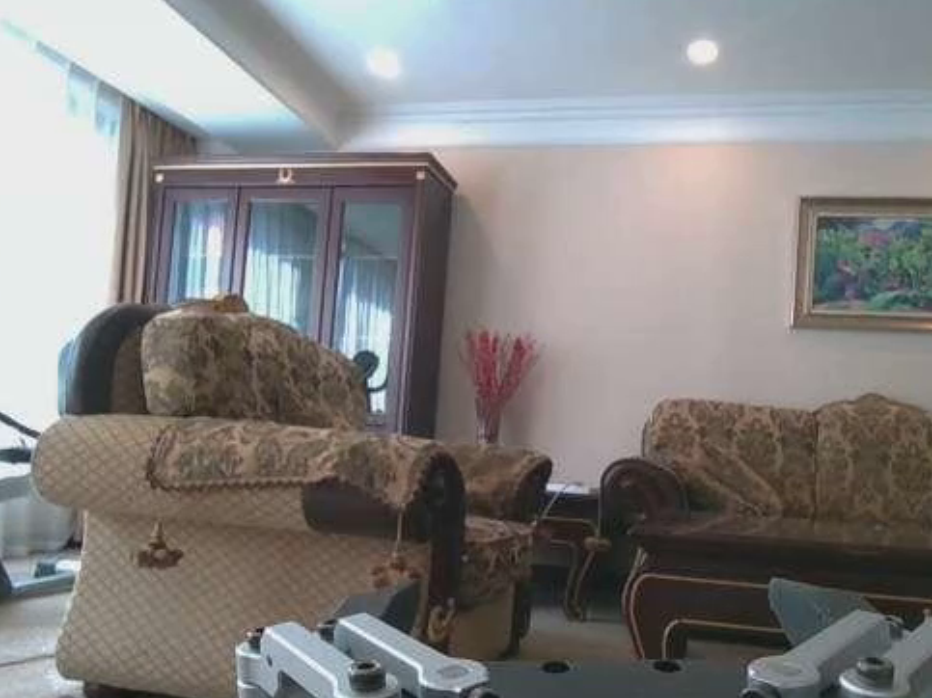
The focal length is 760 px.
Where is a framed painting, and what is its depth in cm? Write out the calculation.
Pixel: (880, 263)
Edges: (881, 329), (885, 200)
Apparent span = sqrt((885 - 881)**2 + (329 - 200)**2) = 129 px
Actual span ~ 61.7 cm
Depth = focal length * actual span / apparent span = 760 * 61.7 / 129 = 363.5 cm
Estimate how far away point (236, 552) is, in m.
1.650
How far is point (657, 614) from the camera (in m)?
1.643
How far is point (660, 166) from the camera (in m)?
3.828
